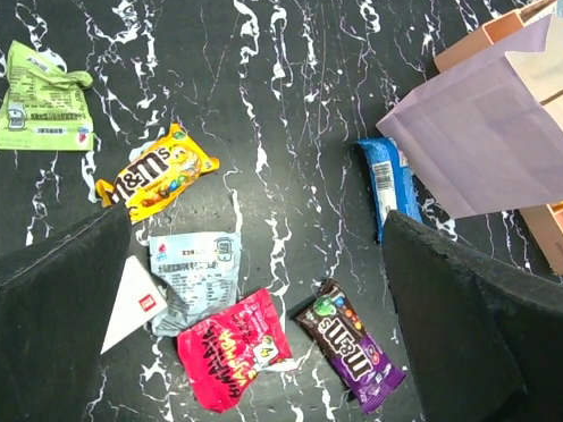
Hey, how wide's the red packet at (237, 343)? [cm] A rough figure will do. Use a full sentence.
The red packet at (237, 343) has a width of 7 centimetres.

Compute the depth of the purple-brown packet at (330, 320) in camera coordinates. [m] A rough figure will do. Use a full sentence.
In camera coordinates, the purple-brown packet at (330, 320) has a depth of 0.45 metres.

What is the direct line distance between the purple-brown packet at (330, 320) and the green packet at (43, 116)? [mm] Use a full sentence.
Taking depth into account, the purple-brown packet at (330, 320) and the green packet at (43, 116) are 345 millimetres apart.

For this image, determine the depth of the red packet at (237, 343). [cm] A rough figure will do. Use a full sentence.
The red packet at (237, 343) sits 42 centimetres from the camera.

